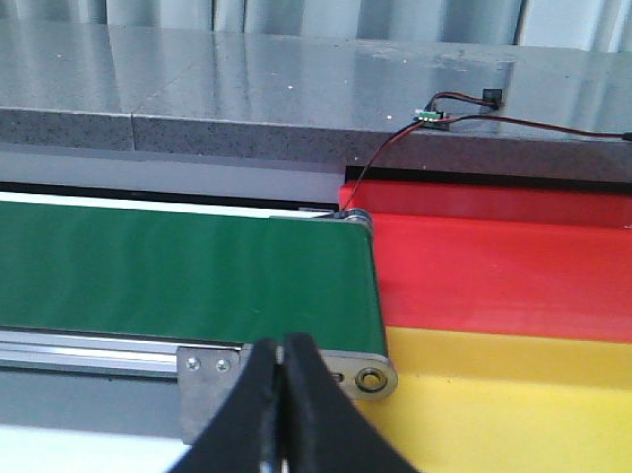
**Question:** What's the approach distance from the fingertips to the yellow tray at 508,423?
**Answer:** approx. 17.7 centimeters

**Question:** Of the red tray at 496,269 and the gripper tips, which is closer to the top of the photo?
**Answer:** the red tray at 496,269

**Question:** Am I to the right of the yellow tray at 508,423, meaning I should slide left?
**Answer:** no

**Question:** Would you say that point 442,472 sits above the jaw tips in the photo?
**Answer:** no

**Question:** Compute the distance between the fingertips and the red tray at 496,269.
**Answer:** approx. 42.8 centimeters

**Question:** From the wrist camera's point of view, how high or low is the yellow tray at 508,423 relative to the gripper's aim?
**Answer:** down by 15.7 centimeters

